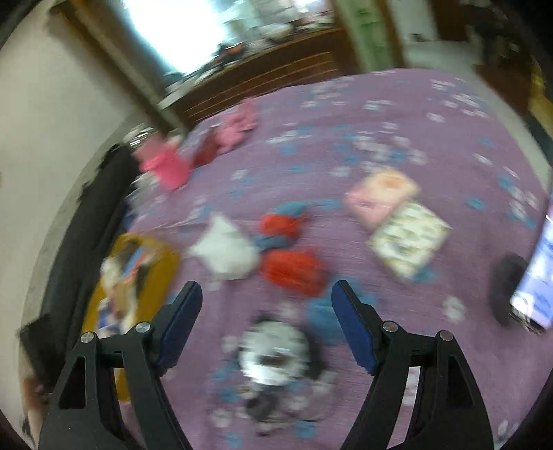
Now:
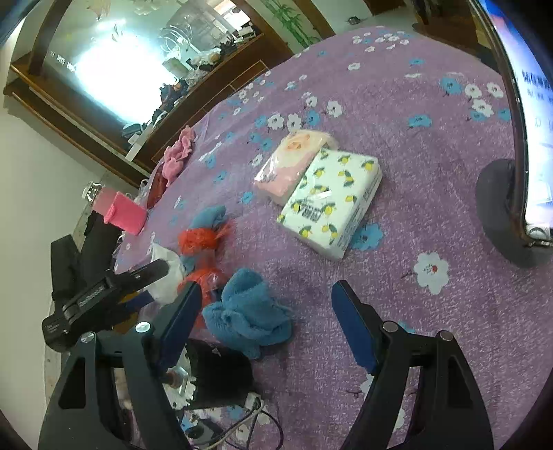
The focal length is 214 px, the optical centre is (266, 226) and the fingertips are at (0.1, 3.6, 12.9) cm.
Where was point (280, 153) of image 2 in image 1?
[377, 185]
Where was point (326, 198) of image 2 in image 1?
[412, 242]
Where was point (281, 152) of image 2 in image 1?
[377, 184]
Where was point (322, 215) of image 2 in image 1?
[407, 253]
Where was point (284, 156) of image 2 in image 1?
[380, 189]
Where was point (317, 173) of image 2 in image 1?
[407, 219]
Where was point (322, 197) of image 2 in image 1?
[408, 240]
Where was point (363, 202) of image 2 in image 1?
[434, 254]
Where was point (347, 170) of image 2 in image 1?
[431, 227]
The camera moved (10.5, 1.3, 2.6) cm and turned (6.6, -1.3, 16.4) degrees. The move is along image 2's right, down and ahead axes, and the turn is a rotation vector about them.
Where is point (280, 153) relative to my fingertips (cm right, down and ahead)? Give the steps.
Same point in image 1: (377, 185)
Lens distortion: too large to triangulate
Depth ≈ 20.3 cm
Right of the camera ≈ 1.4 cm
Down from the camera ≈ -7.2 cm
From the fingertips = (right, down, depth) - fingertips = (1.4, -7.2, 20.3) - (0.1, 3.6, 12.9) = (1.3, -10.8, 7.4) cm
Between the fingers? no
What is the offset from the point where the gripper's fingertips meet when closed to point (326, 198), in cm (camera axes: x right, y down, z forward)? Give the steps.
Same point in image 1: (412, 242)
Lens distortion: too large to triangulate
Depth ≈ 14.4 cm
Right of the camera ≈ 4.2 cm
Down from the camera ≈ -2.0 cm
From the fingertips = (right, down, depth) - fingertips = (4.2, -2.0, 14.4) - (0.1, 3.6, 12.9) = (4.1, -5.6, 1.5) cm
Between the fingers? no
